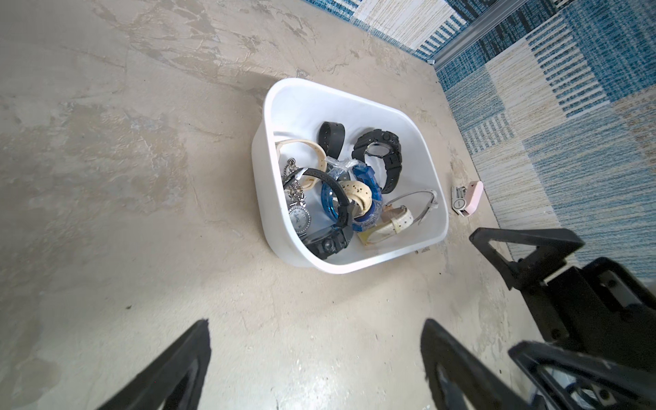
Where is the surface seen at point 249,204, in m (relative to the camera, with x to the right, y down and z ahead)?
(-0.062, 0.005, 0.215)

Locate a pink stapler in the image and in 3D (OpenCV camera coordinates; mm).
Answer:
[466, 198], at (285, -1, 437)

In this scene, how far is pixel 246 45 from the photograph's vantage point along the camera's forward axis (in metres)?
0.275

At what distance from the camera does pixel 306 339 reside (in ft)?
0.680

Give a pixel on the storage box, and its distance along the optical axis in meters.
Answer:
(269,107), 0.177 meters

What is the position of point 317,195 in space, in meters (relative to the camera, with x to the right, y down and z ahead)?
(0.001, -0.003, 0.260)

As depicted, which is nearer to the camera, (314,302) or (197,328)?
(197,328)

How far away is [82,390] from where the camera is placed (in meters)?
0.127

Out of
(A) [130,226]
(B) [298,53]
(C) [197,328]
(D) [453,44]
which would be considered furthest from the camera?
(D) [453,44]

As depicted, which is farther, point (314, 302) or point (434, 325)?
point (314, 302)

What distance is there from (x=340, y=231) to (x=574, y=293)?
197mm

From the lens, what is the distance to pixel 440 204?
0.993 ft

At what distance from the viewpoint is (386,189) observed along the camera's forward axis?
31.9cm

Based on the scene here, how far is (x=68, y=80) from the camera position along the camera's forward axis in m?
0.166

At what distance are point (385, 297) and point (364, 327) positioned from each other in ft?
0.160

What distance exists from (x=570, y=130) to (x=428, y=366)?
2.208 ft

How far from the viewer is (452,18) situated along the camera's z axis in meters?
0.559

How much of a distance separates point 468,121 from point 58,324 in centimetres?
79.9

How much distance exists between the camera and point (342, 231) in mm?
200
